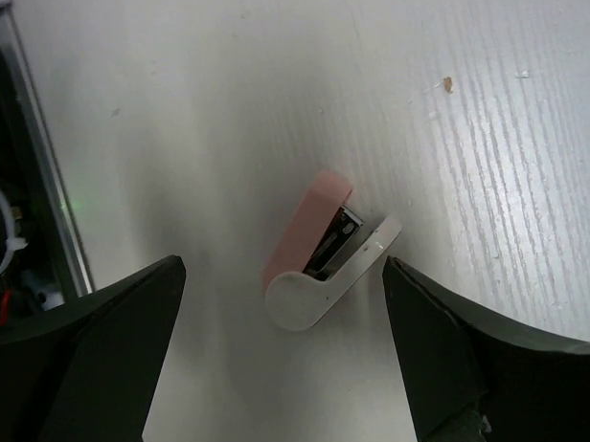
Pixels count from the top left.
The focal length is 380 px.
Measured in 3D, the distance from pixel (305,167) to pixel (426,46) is 7.3 cm.
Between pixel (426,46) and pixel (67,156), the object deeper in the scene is pixel (67,156).
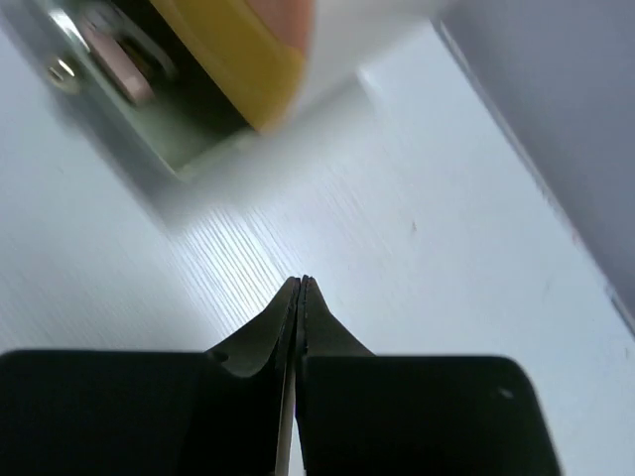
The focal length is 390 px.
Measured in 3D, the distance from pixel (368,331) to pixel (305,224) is 11.1 cm.
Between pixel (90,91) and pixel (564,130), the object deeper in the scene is pixel (564,130).
